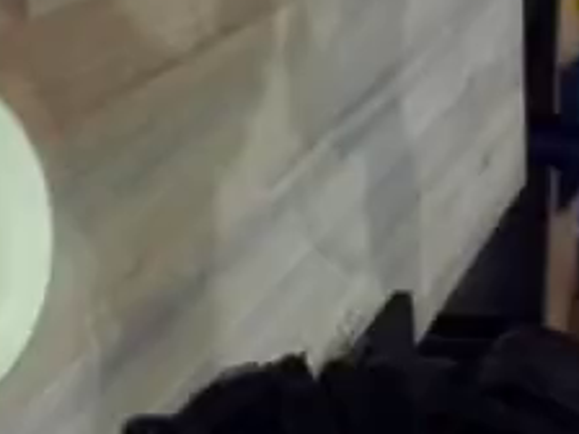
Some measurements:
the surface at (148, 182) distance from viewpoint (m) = 0.425
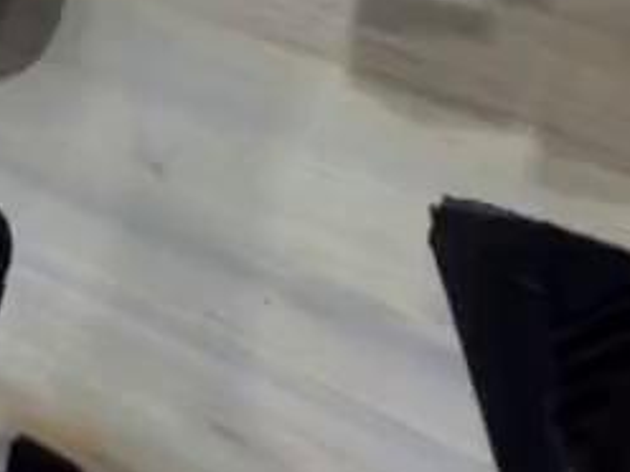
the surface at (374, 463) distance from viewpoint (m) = 0.437
